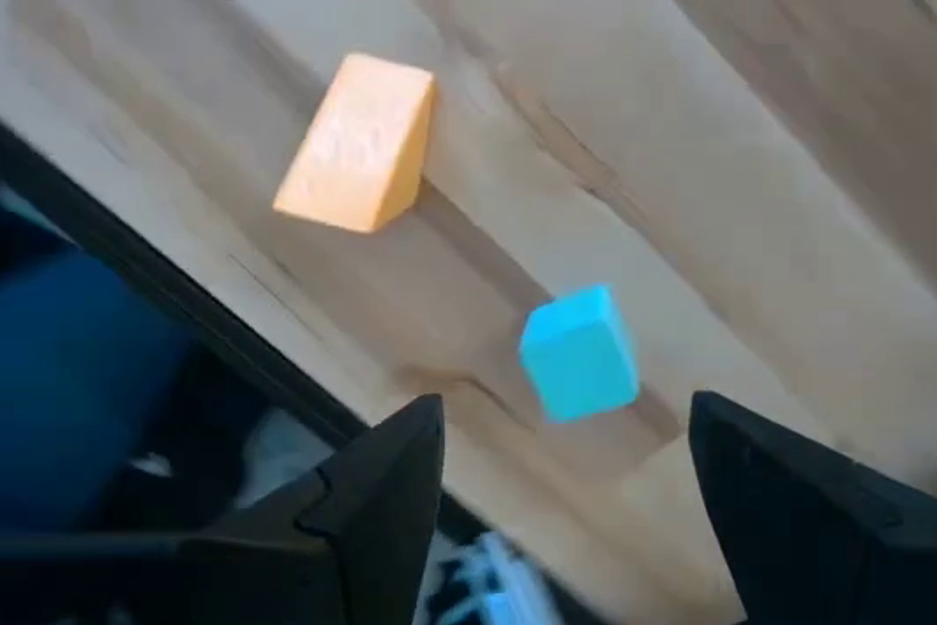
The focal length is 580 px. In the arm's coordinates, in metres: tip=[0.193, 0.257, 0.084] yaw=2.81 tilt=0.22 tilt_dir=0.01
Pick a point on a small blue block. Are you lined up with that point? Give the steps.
Small blue block: at (576, 346)
Where the gripper would land: (611, 262)
Error right in the image ≈ -0.006 m
Error up in the image ≈ -0.016 m
Image right, in the arm's axes = (cos(yaw), sin(yaw)) = (cos(2.81), sin(2.81)) = (-0.946, 0.326)
Image up, in the arm's axes = (-sin(yaw), cos(yaw)) = (-0.326, -0.946)
Move = error right · image right + error up · image up = -0.006 · (-0.946, 0.326) + (-0.016) · (-0.326, -0.946) = (0.011, 0.013) m
Target = tip + move = (0.193, 0.257) + (0.011, 0.013) = (0.204, 0.270) m
Distance to move = √(0.011² + 0.013²) = 0.017 m
Lined up (within 0.02 m)? 0.017 < 0.02, so yes
